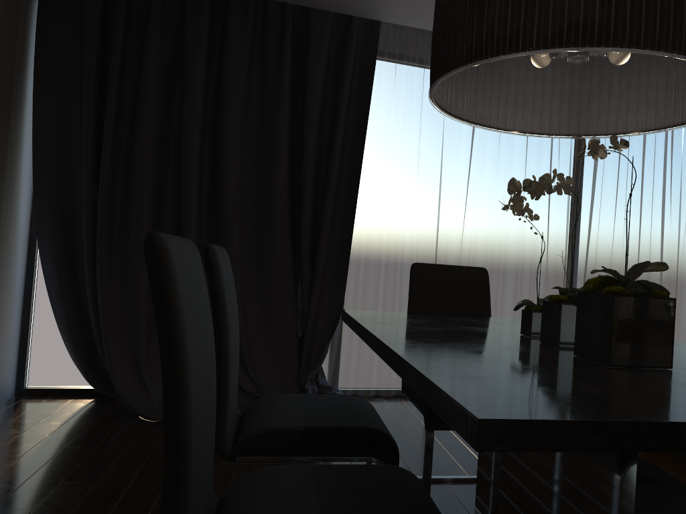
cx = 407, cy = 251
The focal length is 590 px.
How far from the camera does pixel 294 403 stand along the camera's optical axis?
6.02 ft

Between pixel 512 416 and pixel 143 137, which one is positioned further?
pixel 143 137

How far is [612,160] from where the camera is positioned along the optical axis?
4816 mm

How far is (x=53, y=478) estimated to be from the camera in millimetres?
2346

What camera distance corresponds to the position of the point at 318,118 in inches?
153

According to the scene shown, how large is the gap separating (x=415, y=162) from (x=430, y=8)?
43.3 inches

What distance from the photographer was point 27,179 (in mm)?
3501

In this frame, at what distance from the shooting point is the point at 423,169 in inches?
170

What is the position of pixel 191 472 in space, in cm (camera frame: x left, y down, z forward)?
(33, 34, 89)

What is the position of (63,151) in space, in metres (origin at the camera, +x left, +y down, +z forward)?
(2.06, -0.60, 3.54)

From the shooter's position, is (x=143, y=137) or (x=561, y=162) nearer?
(x=143, y=137)

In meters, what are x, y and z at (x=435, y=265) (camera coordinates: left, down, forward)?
(-0.13, 0.06, 2.68)

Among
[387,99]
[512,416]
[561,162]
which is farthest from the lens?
[561,162]

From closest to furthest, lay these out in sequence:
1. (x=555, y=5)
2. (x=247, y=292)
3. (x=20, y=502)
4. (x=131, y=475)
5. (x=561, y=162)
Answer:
(x=555, y=5), (x=20, y=502), (x=131, y=475), (x=247, y=292), (x=561, y=162)

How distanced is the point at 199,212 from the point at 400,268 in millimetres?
1435

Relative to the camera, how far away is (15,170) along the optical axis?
3287mm

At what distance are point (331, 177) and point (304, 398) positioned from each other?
222 centimetres

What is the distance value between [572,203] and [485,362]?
377 centimetres

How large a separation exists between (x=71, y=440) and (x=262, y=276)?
4.64 feet

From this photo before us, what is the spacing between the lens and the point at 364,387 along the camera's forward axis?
416 centimetres

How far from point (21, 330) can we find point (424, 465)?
2837mm

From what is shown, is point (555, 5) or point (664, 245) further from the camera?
point (664, 245)

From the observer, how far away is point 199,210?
3701 mm
